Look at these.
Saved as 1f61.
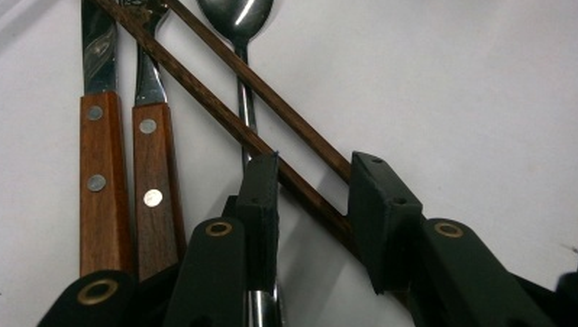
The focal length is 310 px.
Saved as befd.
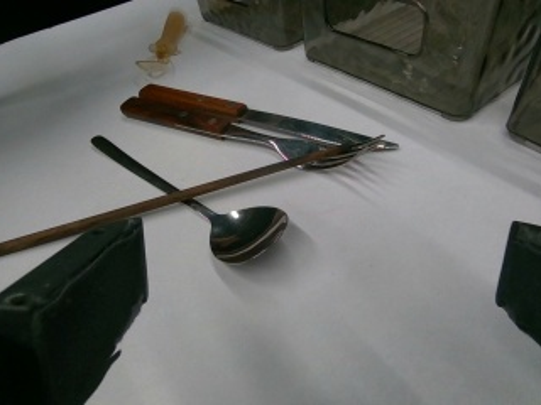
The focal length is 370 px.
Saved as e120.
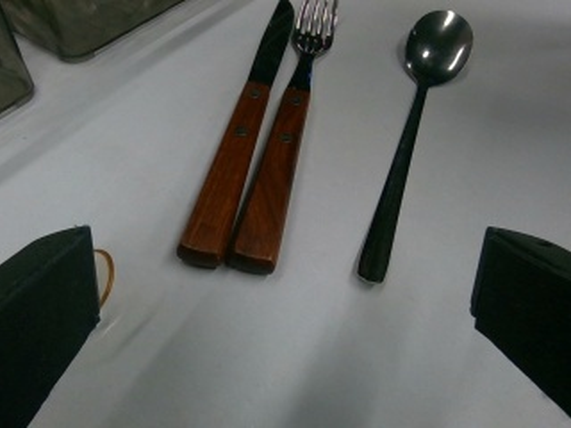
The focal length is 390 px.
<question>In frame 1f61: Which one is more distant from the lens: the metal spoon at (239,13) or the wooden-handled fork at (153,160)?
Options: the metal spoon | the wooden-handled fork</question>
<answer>the metal spoon</answer>
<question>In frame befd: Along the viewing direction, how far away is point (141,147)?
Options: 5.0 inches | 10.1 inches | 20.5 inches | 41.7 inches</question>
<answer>10.1 inches</answer>
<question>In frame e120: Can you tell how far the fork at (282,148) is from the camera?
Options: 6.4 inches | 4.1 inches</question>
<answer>6.4 inches</answer>
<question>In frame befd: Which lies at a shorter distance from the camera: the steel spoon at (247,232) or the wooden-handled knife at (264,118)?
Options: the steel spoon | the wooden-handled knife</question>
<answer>the steel spoon</answer>
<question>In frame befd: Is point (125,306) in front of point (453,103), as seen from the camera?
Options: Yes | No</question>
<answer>Yes</answer>
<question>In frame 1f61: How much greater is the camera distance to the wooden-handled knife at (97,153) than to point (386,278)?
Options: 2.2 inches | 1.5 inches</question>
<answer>1.5 inches</answer>
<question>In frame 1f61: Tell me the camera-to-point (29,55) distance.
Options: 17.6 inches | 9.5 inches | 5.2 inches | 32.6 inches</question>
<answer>5.2 inches</answer>
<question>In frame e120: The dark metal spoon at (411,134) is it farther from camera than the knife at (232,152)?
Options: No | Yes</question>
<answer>Yes</answer>
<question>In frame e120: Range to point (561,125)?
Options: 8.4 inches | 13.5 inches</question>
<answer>8.4 inches</answer>
